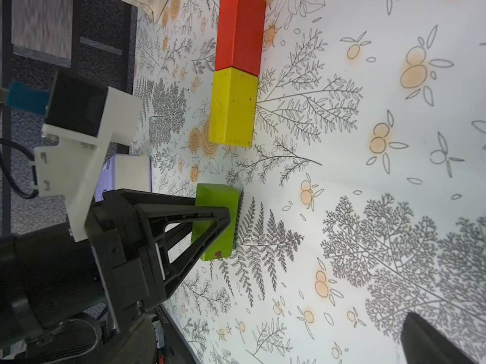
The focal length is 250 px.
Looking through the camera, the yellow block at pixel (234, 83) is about 0.213 m away.
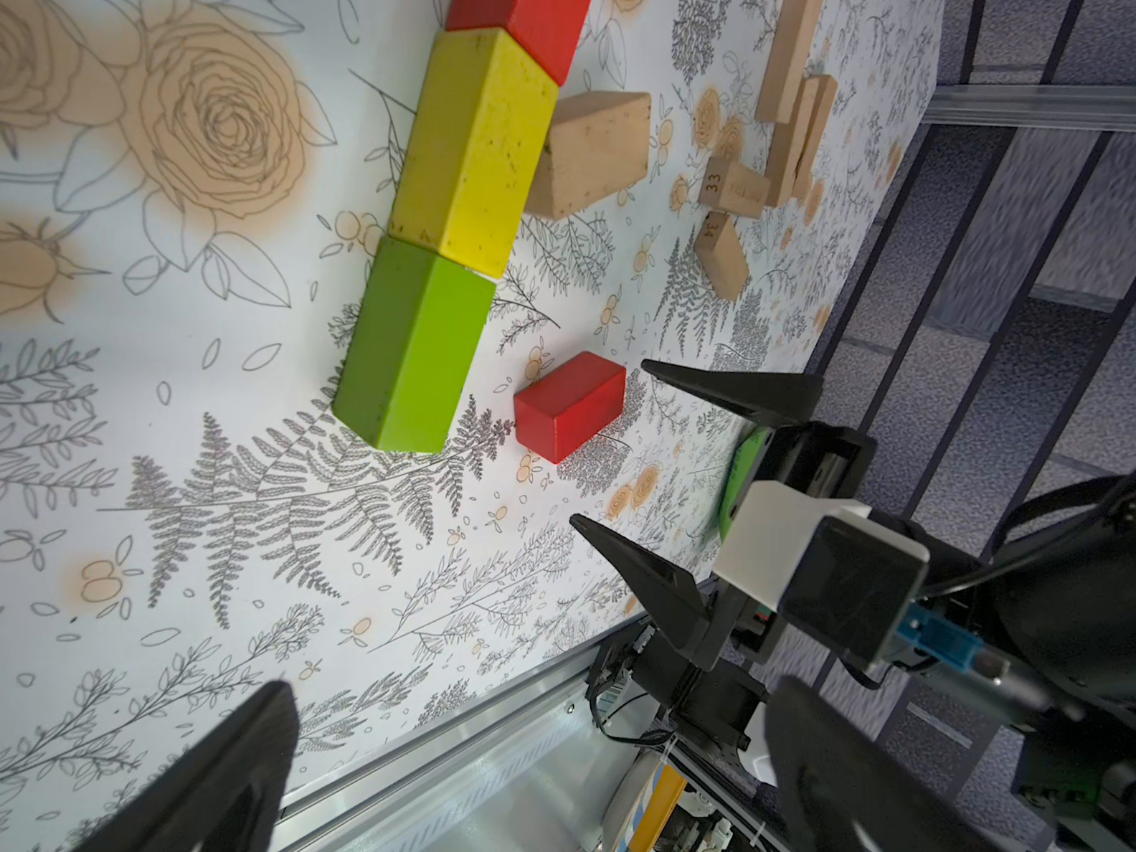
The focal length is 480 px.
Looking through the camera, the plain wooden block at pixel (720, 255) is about 0.322 m away.
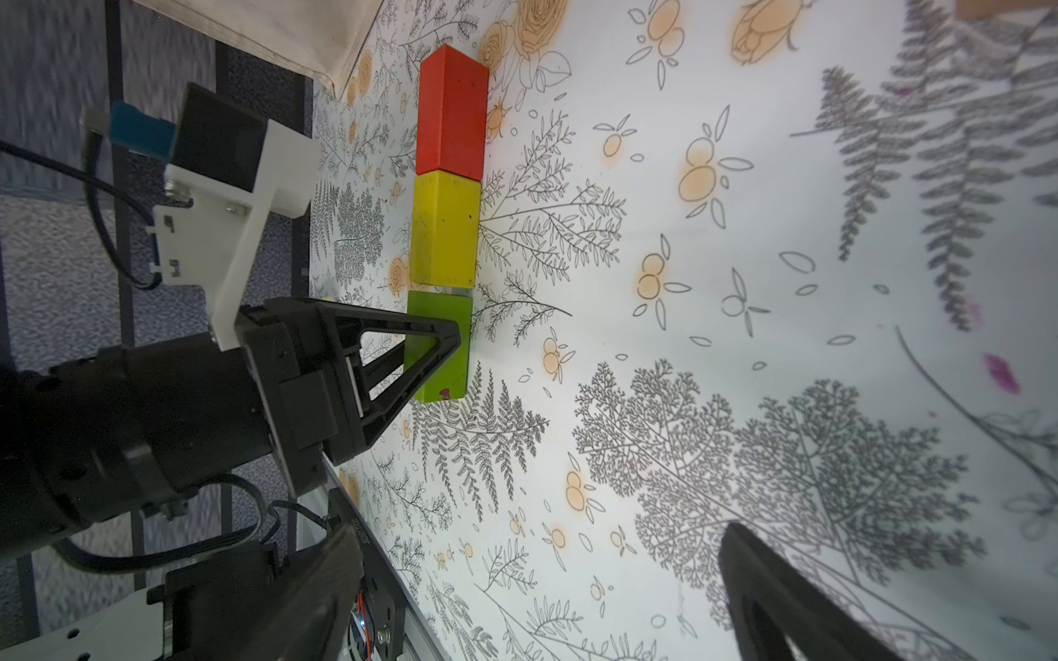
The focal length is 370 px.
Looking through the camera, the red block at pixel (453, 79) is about 0.203 m away.
